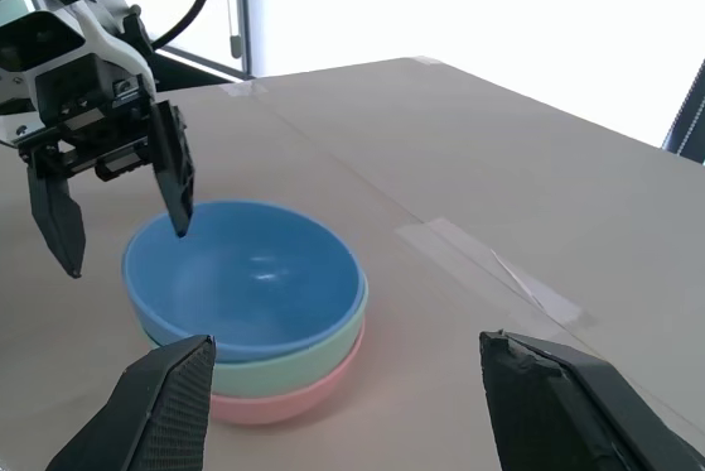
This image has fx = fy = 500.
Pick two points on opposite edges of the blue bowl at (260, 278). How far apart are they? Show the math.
Physical size: about 12.8 cm
Edges: (128, 289), (359, 271)
Size in the image = sqrt((359 - 128)^2 + (289 - 271)^2) = 232 px
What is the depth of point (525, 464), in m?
0.080
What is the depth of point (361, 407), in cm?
31.4
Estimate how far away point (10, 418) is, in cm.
29.8
